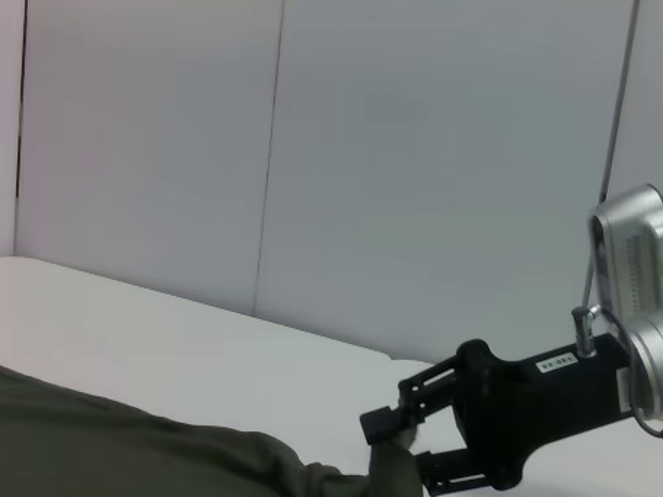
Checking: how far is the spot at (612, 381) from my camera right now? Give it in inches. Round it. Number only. 19
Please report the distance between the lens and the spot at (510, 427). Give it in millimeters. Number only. 483
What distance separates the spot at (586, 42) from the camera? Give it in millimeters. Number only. 827
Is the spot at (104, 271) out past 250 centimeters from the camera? Nope
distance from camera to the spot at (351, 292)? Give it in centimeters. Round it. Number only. 98
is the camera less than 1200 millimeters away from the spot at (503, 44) Yep
